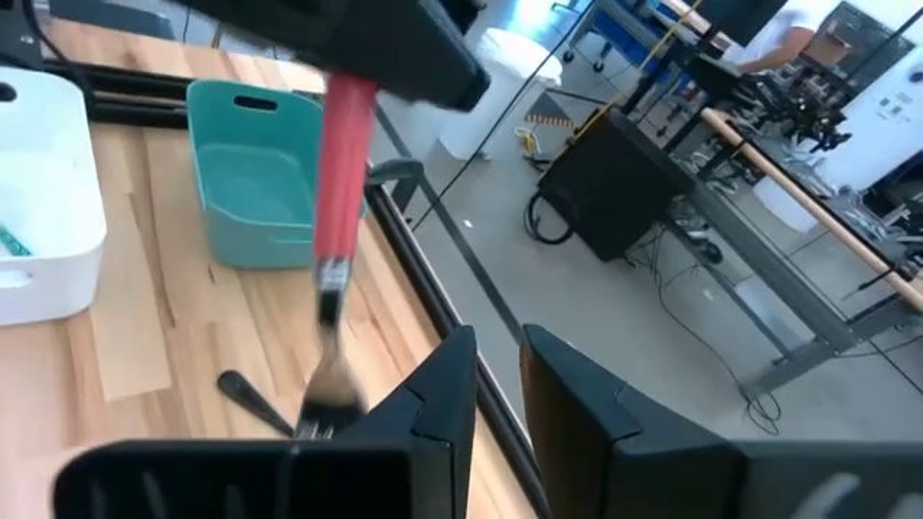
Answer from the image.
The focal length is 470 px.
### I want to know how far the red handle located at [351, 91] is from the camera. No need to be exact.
0.12 meters.

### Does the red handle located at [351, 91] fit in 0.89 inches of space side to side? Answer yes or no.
Yes.

